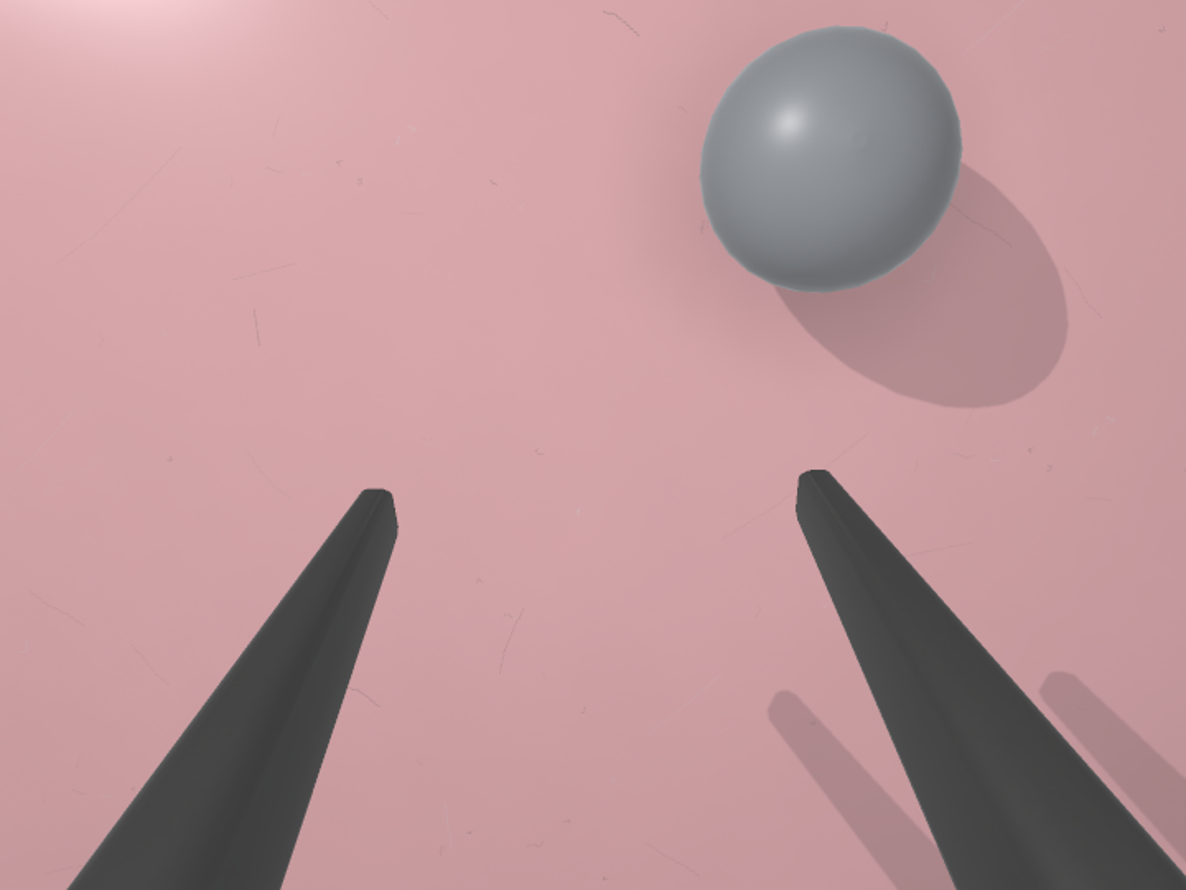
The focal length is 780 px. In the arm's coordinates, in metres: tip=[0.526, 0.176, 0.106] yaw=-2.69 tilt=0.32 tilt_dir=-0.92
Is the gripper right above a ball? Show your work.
Ball: pixel (831, 159)
Where the gripper would land: (612, 429)
Gap right in the image ≈ 0.055 m
Gap up in the image ≈ 0.071 m
Image right, in the arm's axes = (cos(yaw), sin(yaw)) = (cos(-2.69), sin(-2.69)) = (-0.900, -0.436)
Image up, in the arm's axes = (-sin(yaw), cos(yaw)) = (0.436, -0.900)
Move = gap right × image right + gap up × image up = 0.055 × (-0.900, -0.436) + 0.071 × (0.436, -0.900) = (-0.019, -0.088) m
Target = tip + move = (0.526, 0.176) + (-0.019, -0.088) = (0.507, 0.088) m
Distance to move = √((-0.019)² + (-0.088)²) = 0.090 m
Lined up (within 0.02 m)? 0.090 ≥ 0.02, so no
